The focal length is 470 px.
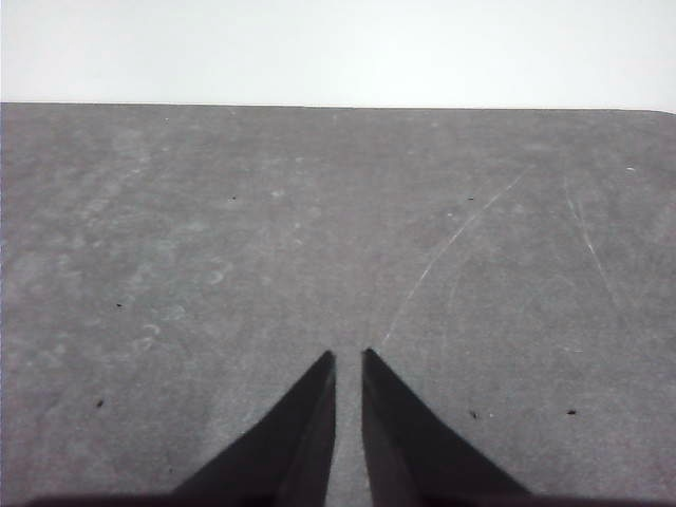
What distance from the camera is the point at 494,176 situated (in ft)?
1.64

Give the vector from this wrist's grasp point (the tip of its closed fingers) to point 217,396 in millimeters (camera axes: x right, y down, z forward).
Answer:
(-71, 49, 135)

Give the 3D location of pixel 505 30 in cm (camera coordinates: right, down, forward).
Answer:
(20.6, -28.8, 62.2)

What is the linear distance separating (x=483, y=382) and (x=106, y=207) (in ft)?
1.16

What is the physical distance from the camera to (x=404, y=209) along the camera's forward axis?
439 millimetres

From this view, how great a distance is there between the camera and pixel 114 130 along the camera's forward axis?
596 mm

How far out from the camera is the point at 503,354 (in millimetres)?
288

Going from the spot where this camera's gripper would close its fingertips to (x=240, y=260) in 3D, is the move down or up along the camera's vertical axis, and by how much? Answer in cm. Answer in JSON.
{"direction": "up", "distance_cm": 2.3}

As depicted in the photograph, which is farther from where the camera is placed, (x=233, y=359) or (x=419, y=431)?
(x=233, y=359)

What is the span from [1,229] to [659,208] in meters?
0.58

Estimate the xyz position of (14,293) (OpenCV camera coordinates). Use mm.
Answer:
(-227, 28, 326)

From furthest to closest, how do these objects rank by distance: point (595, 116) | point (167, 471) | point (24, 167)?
point (595, 116), point (24, 167), point (167, 471)

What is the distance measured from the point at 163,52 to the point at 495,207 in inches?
19.32

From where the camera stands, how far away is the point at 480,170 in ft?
1.69

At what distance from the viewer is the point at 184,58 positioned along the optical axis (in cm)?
65.0

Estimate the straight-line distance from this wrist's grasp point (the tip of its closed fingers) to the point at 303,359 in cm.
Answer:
16.4

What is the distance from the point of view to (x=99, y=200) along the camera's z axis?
441 millimetres

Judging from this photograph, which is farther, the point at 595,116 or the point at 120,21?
the point at 595,116

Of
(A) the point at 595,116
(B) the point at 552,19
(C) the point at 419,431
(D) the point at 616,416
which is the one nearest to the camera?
(C) the point at 419,431

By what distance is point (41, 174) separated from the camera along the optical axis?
1.590ft

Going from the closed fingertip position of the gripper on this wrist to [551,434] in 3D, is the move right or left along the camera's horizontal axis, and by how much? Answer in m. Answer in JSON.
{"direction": "right", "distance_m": 0.103}

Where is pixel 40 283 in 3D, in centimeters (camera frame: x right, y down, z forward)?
(-21.5, 2.2, 33.6)

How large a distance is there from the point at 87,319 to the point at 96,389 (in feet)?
0.21

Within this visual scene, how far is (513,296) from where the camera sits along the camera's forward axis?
0.34m

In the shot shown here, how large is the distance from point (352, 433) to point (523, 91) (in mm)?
576

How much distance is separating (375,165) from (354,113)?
18.2 centimetres
